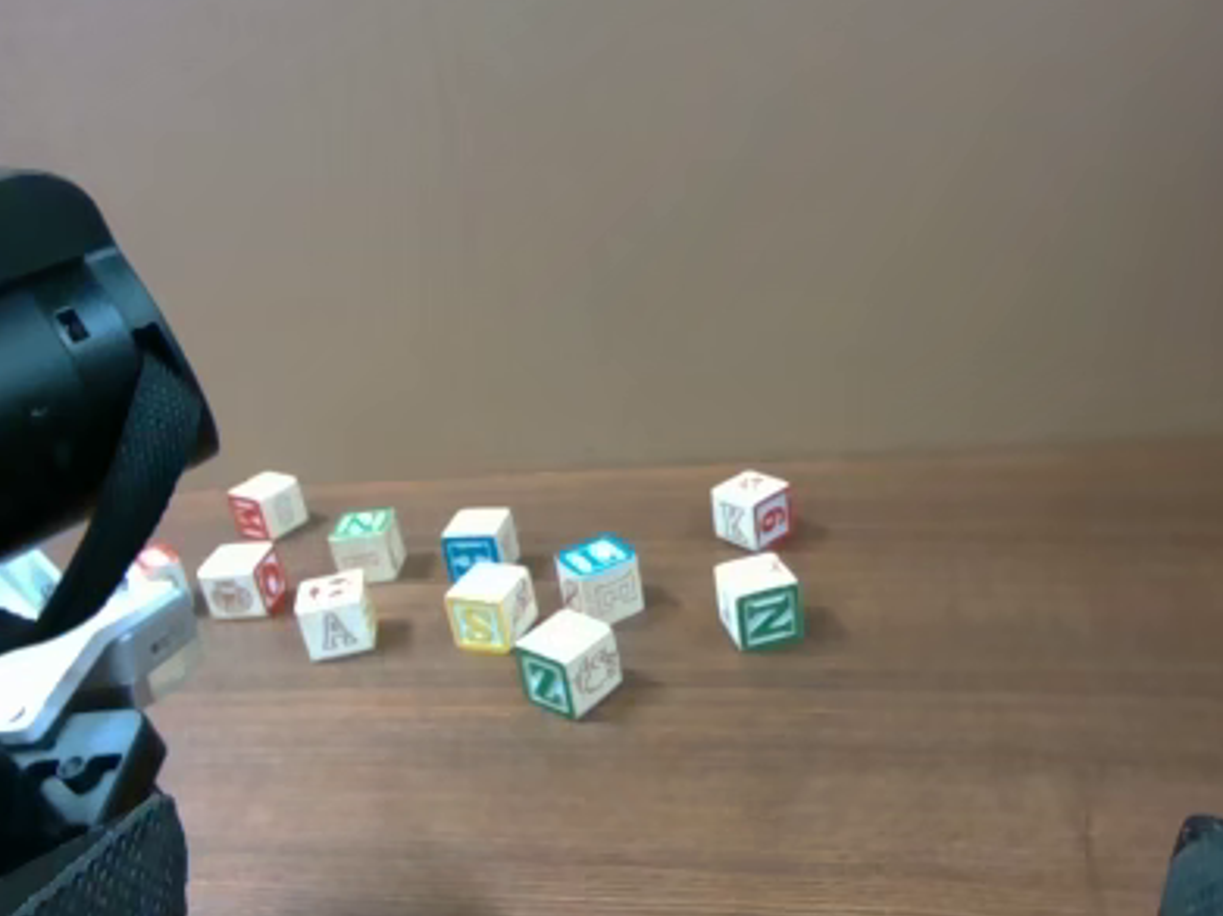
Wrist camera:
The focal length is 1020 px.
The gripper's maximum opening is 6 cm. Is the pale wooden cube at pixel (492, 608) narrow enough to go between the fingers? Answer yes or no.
Yes

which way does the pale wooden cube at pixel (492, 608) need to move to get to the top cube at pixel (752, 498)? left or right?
Right

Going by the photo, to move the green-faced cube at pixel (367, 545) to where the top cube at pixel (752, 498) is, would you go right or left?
Right

